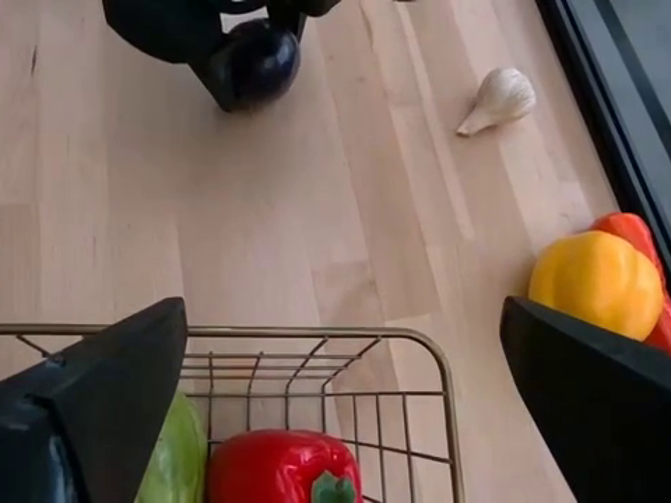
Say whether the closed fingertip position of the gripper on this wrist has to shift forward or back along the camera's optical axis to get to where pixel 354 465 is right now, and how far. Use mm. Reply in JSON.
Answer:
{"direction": "forward", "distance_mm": 135}

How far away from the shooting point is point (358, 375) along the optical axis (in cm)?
32.0

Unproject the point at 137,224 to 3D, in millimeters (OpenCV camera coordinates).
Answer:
(-145, -20, 321)

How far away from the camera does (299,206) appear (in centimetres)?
35.5

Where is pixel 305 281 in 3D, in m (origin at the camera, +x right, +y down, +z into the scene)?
(-0.023, 0.022, 0.335)

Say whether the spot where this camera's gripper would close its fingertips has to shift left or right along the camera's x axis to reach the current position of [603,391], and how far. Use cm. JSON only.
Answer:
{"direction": "right", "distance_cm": 4.3}

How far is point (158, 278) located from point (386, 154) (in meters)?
0.211

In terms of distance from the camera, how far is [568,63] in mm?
467

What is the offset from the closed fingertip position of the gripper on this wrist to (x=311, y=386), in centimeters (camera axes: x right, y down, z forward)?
(-1.8, 7.3, 20.1)

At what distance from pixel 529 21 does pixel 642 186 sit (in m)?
0.204

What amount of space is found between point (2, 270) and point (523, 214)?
1.325ft

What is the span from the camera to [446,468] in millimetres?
312

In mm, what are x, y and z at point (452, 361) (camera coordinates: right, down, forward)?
(85, 80, 339)

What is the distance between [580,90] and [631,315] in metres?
0.250

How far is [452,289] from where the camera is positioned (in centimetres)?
36.0

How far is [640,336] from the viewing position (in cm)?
31.3

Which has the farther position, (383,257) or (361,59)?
(361,59)

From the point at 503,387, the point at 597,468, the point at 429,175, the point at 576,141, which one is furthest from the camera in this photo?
the point at 576,141

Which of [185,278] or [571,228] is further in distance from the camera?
[571,228]

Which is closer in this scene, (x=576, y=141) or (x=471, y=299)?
(x=471, y=299)

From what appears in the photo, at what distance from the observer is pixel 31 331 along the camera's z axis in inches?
6.87

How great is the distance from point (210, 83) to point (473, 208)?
0.232m

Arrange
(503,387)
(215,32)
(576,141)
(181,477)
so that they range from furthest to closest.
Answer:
(576,141) > (503,387) > (215,32) > (181,477)

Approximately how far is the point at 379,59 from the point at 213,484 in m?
0.371

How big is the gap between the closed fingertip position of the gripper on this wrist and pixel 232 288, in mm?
224

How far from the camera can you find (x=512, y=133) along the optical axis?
0.427m

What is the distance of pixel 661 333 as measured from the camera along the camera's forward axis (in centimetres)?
36.6
